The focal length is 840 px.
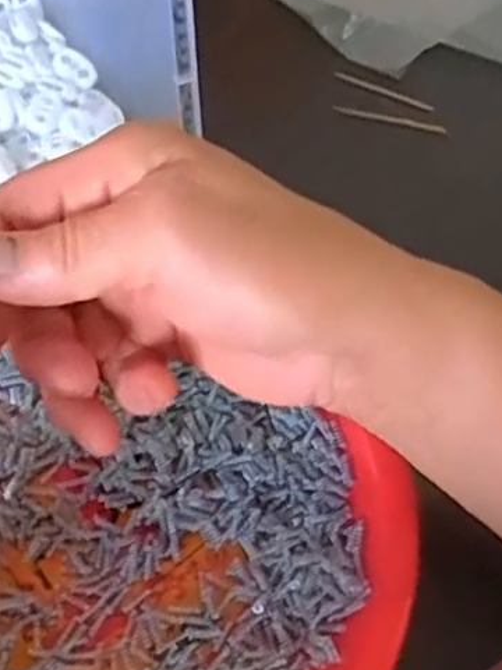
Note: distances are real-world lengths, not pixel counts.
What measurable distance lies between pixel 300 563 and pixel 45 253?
0.484 feet

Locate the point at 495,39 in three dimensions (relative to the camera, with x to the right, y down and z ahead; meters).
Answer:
(0.138, -0.165, 0.482)

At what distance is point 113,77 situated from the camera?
1.339ft

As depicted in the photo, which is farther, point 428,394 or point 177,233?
point 428,394

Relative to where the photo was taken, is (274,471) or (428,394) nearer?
(428,394)

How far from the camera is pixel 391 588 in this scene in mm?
291

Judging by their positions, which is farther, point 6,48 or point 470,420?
point 6,48

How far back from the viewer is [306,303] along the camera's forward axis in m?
0.23

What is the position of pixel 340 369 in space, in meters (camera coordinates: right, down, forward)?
(0.026, 0.010, 0.245)

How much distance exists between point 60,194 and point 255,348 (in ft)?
0.23

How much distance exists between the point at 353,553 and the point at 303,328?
10.9cm

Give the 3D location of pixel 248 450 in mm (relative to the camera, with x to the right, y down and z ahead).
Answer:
(-1, 46, 330)

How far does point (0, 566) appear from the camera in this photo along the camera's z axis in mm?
303

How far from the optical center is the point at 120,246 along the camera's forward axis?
226 mm

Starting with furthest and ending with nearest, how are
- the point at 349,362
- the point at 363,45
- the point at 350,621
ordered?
the point at 363,45 → the point at 350,621 → the point at 349,362

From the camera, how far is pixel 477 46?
0.48 m

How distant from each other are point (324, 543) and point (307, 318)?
0.370 ft

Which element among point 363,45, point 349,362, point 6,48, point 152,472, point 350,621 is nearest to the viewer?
point 349,362

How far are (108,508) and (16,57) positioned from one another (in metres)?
0.22

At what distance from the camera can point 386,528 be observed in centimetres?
30.5

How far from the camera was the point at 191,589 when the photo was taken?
30.6 cm

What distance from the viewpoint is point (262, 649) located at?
290 mm

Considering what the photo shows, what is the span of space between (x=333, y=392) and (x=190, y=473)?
9.1cm
